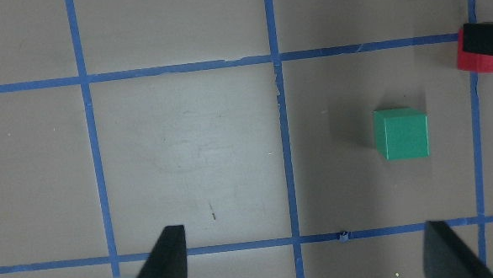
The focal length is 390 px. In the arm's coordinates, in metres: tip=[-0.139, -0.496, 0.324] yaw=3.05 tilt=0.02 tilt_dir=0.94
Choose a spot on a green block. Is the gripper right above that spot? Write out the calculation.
Green block: at (400, 128)
Going straight down, the gripper lands at: (283, 106)
Gap right in the picture: about 0.131 m
Gap up in the picture: about -0.018 m
Picture right, in the arm's axes = (cos(yaw), sin(yaw)) = (cos(3.05), sin(3.05)) = (-0.996, 0.091)
Picture up, in the arm's axes = (-sin(yaw), cos(yaw)) = (-0.091, -0.996)
Move = gap right * picture right + gap up * picture up = 0.131 * (-0.996, 0.091) + (-0.018) * (-0.091, -0.996) = (-0.129, 0.030) m
New position = tip + move = (-0.139, -0.496) + (-0.129, 0.030) = (-0.268, -0.466) m
Length of the move = sqrt((-0.129)^2 + 0.030^2) = 0.132 m
Lined up (within 0.02 m)? 0.132 >= 0.02, so no
